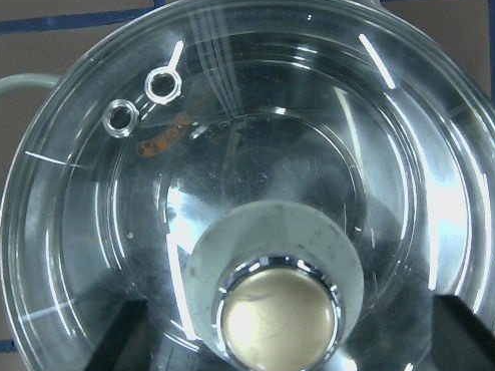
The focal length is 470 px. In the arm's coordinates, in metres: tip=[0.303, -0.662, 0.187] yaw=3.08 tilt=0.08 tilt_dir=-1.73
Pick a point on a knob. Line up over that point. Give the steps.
Knob: pixel (277, 312)
Going straight down, the gripper lands at: (286, 306)
Error right in the picture ≈ -0.004 m
Error up in the picture ≈ 0.001 m
Picture right, in the arm's axes = (cos(yaw), sin(yaw)) = (cos(3.08), sin(3.08)) = (-0.998, 0.062)
Picture up, in the arm's axes = (-sin(yaw), cos(yaw)) = (-0.062, -0.998)
Move = error right × picture right + error up × picture up = -0.004 × (-0.998, 0.062) + 0.001 × (-0.062, -0.998) = (0.004, -0.001) m
Target = tip + move = (0.303, -0.662) + (0.004, -0.001) = (0.307, -0.663) m
Length of the move = √(0.004² + (-0.001)²) = 0.004 m
Already lined up (within 0.02 m)? 0.004 < 0.02, so yes
